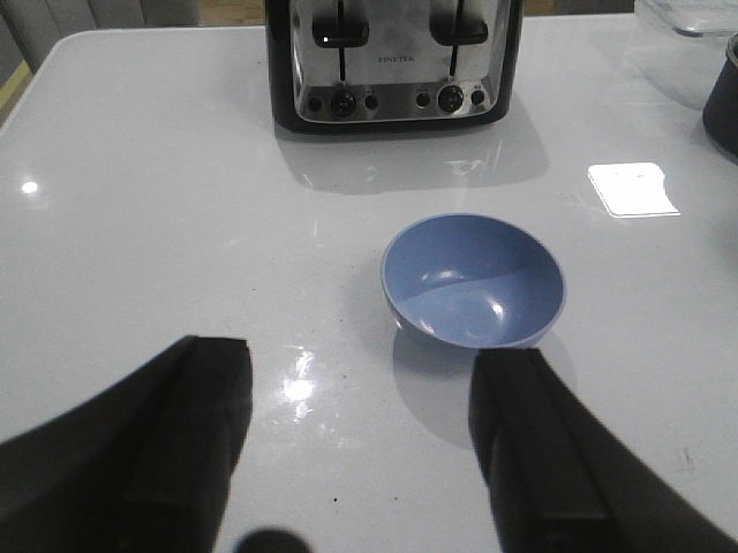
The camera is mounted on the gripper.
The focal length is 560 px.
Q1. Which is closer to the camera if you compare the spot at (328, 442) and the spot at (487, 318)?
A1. the spot at (328, 442)

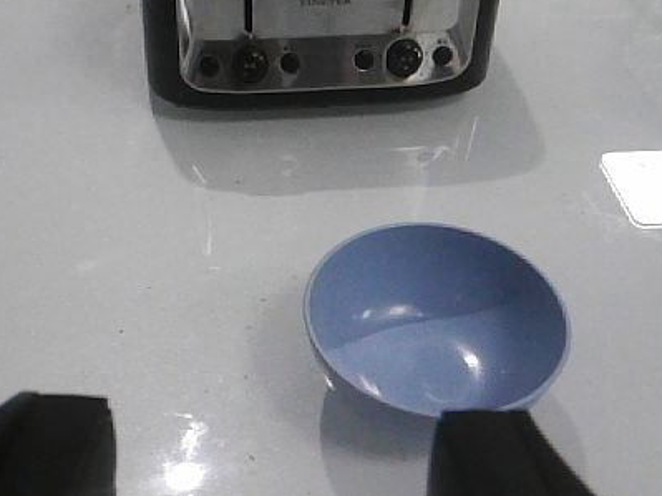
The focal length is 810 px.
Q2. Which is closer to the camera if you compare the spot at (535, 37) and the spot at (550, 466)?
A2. the spot at (550, 466)

